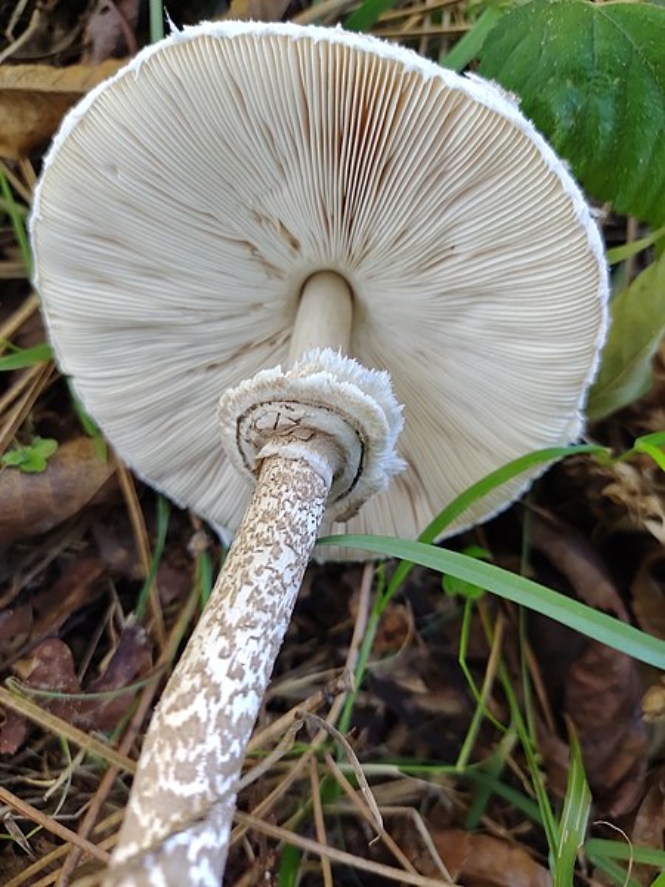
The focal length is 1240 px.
### Edge to edge, how wide is the mushroom cap?
A. 0.261 m B. 0.155 m
B

### Checking: how far is the dry fallen leaf at column 488, row 861 from my camera right now?
A. 0.346 m B. 0.223 m C. 0.537 m
A

### The green grass blade at column 483, row 491 vs the scaly stem at column 220, row 691, which is nearer the lens?
A. the green grass blade B. the scaly stem
B

